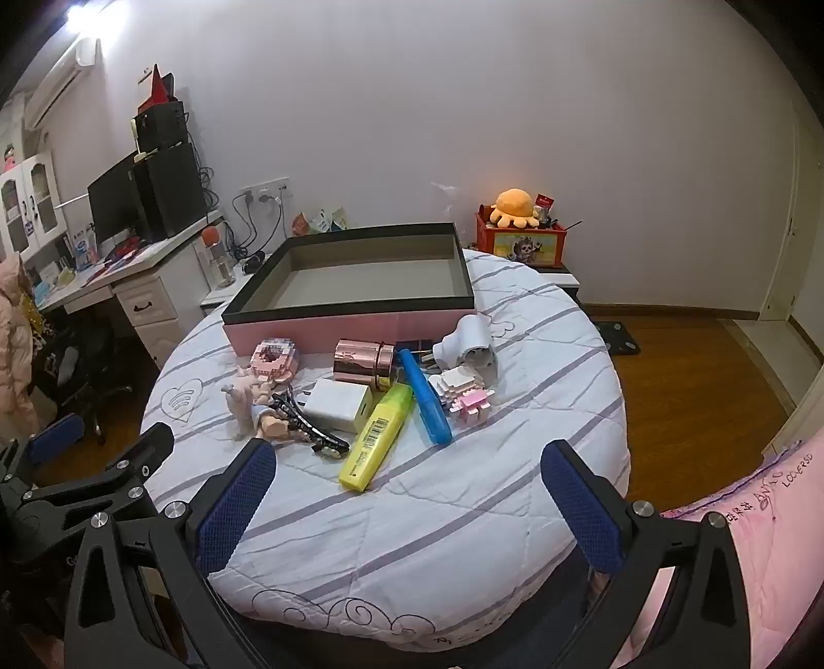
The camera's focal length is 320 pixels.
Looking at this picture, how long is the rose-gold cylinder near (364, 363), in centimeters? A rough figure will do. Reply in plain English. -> The span of the rose-gold cylinder near (364, 363) along its longest direction is 5 centimeters.
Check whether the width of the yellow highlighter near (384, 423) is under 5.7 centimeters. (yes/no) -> Yes.
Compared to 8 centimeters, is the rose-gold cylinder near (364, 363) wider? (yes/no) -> No.
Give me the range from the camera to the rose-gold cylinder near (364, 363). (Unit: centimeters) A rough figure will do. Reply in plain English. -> Measured from the camera, the rose-gold cylinder near (364, 363) is 27 centimeters away.
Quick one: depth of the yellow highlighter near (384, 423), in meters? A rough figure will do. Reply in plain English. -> The yellow highlighter near (384, 423) is at a depth of 0.25 meters.
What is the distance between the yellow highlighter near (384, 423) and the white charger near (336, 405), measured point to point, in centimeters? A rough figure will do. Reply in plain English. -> The distance of the yellow highlighter near (384, 423) from the white charger near (336, 405) is about 5 centimeters.
